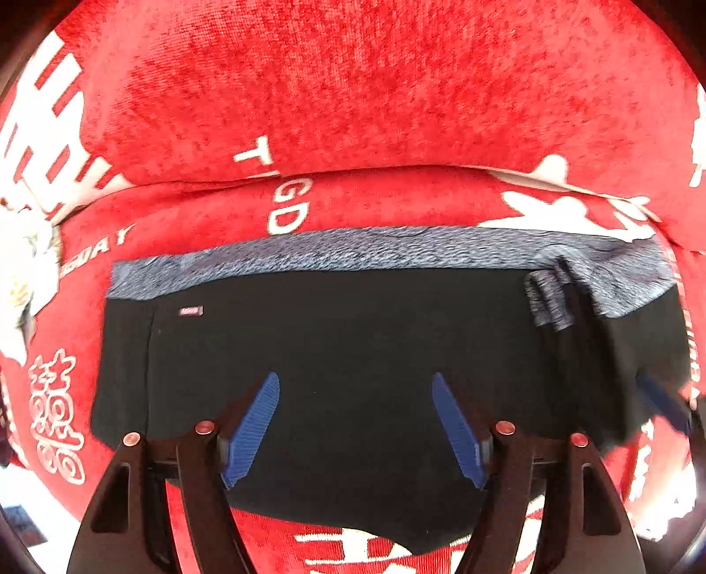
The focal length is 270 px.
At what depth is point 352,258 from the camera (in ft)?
0.639

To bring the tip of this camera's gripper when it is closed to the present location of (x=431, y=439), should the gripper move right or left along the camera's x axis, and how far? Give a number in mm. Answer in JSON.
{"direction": "right", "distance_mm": 52}

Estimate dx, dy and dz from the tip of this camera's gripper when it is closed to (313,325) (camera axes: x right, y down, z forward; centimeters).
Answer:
(-2.6, -1.5, 5.5)

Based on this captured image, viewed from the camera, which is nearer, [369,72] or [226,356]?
[369,72]

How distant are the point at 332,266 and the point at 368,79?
135 millimetres

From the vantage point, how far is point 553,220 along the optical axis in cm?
21.2

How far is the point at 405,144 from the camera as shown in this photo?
0.180 m

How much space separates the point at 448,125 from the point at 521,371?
18.5 cm

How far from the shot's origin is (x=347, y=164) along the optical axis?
0.658ft

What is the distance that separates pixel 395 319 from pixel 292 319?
7.1 cm

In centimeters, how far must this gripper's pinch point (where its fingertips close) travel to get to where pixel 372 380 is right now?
4.7

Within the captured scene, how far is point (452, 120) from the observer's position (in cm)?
15.7

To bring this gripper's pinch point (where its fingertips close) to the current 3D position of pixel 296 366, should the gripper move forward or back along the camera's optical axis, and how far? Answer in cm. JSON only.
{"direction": "forward", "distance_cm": 4.7}

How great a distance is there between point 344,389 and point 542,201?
0.863 ft

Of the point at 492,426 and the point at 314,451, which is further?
the point at 314,451

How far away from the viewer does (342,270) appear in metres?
0.195

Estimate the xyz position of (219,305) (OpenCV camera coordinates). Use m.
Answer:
(-0.103, 0.008, 0.195)

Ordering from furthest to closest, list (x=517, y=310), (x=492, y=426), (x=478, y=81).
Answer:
(x=517, y=310)
(x=478, y=81)
(x=492, y=426)

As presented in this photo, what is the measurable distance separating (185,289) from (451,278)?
8.46 inches

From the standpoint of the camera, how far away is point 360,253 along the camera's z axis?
19.5 centimetres

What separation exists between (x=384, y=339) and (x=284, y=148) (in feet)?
0.531

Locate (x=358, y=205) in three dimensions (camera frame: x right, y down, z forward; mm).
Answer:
(6, -76, 221)

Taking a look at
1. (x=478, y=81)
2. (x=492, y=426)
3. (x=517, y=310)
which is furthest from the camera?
(x=517, y=310)

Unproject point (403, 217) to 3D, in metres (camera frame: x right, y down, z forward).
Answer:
(0.044, -0.065, 0.218)

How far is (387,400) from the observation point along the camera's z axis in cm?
16.5

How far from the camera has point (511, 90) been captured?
121 mm

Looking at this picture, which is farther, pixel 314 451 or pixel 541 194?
pixel 541 194
